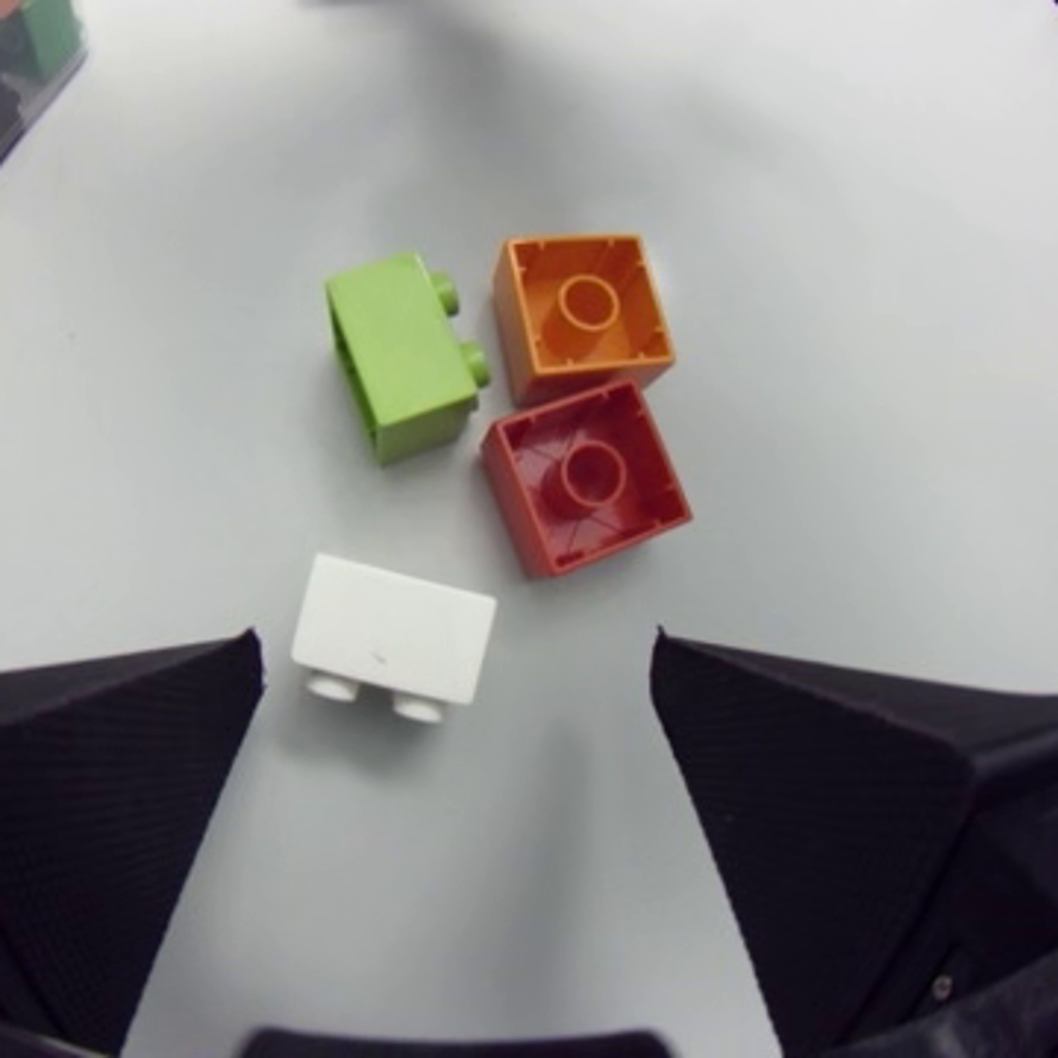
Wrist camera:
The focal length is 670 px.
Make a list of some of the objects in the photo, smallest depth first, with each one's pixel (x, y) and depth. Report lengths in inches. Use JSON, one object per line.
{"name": "white toy brick", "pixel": [418, 642], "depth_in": 4.3}
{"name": "teal toy brick", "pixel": [412, 380], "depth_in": 4.6}
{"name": "red toy brick", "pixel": [577, 480], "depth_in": 5.4}
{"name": "orange toy brick", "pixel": [580, 312], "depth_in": 5.6}

